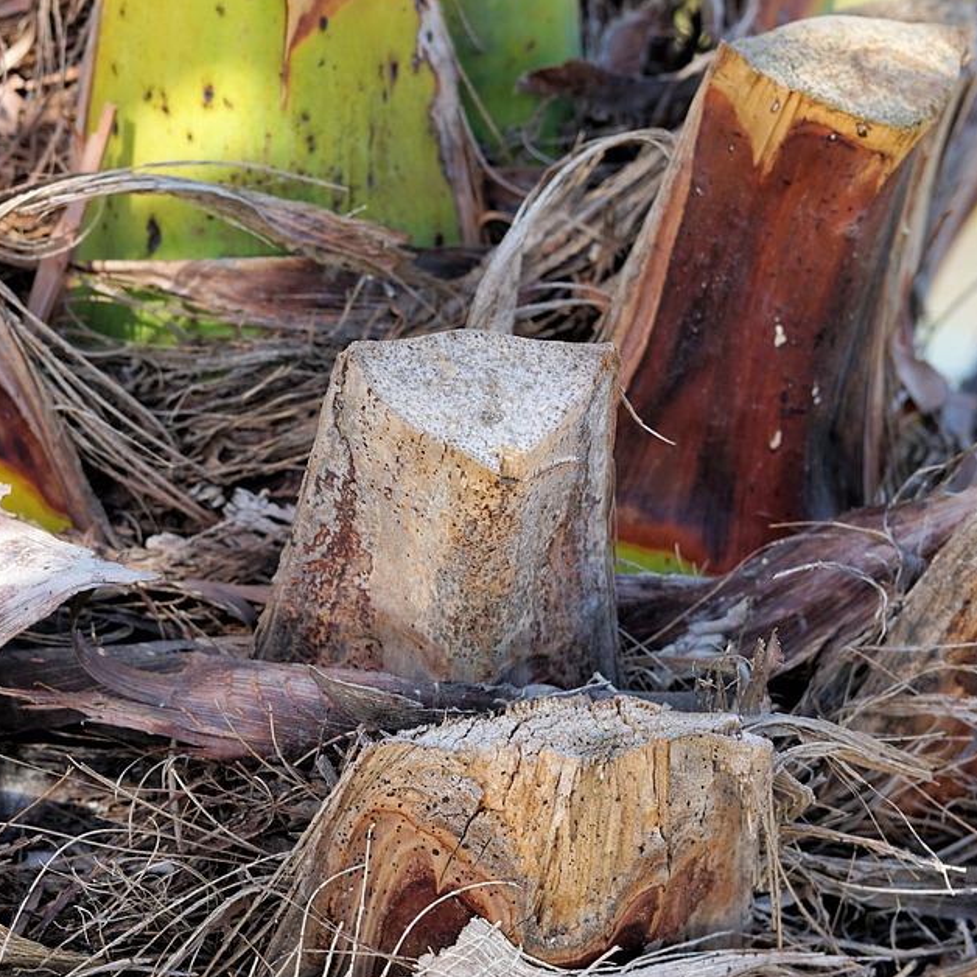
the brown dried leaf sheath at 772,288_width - 7.1 cm
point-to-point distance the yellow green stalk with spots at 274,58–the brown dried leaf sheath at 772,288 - 15.5 cm
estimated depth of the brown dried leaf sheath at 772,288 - 60.9 cm
